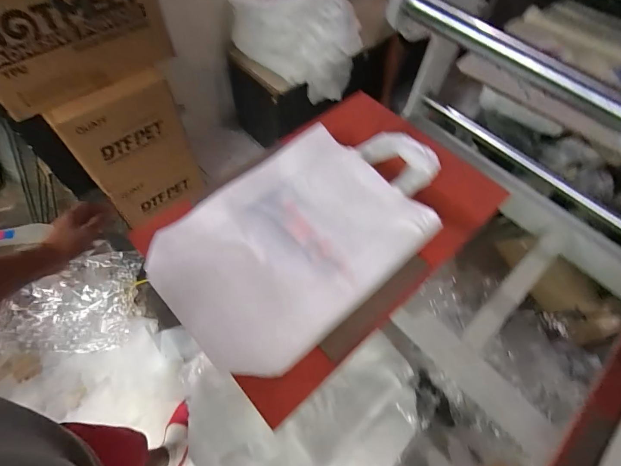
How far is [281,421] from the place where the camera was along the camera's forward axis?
440mm

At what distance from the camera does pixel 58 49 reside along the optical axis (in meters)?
0.883

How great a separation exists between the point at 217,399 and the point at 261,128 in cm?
129.6

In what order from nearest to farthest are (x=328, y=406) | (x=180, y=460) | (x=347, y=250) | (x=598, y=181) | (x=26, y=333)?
(x=347, y=250) → (x=328, y=406) → (x=180, y=460) → (x=26, y=333) → (x=598, y=181)

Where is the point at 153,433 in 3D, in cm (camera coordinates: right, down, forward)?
(-56.0, 71.6, 116.5)

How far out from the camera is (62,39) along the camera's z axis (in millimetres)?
863

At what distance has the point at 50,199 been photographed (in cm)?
150.8

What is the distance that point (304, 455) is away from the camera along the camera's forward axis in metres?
0.640

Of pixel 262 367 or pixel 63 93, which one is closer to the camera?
pixel 262 367

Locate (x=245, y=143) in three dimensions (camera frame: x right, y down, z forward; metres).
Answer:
(-0.342, -0.475, 1.759)

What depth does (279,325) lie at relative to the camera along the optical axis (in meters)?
0.474

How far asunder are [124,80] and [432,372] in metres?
1.315

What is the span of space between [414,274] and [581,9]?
116.0cm

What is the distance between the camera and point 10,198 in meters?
1.548

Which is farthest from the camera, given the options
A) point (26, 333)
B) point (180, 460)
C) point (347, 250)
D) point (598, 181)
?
point (598, 181)

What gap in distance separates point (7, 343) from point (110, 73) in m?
1.105

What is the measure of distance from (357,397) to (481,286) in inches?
21.03

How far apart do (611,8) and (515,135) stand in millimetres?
447

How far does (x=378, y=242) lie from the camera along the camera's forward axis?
0.558 metres

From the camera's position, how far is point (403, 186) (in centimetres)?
65.5

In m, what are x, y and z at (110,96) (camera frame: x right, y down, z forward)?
(-0.609, -0.415, 1.007)

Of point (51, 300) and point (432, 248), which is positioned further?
point (51, 300)

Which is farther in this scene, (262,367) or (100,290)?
(100,290)
